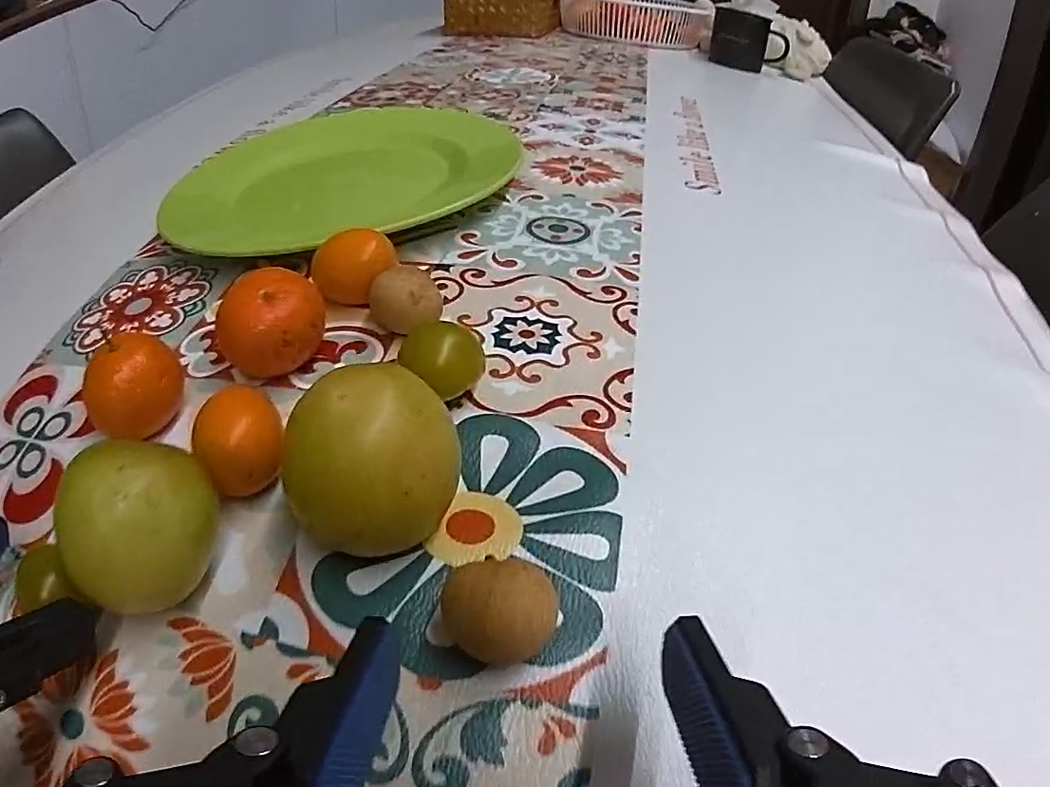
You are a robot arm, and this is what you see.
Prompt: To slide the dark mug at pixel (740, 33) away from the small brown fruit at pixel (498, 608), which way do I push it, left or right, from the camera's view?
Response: right

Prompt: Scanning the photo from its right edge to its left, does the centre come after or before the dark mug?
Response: after

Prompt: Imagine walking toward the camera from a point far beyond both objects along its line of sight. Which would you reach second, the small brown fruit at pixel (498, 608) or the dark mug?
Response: the small brown fruit

